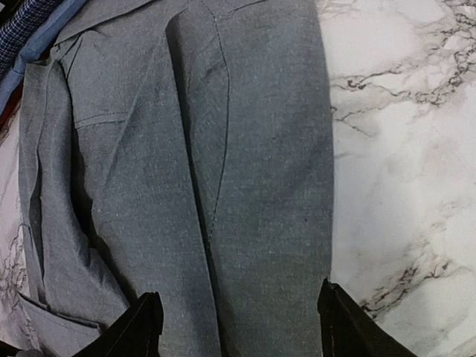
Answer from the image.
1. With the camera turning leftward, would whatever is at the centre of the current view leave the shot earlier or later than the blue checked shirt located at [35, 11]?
earlier
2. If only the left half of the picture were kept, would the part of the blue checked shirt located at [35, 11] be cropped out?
no
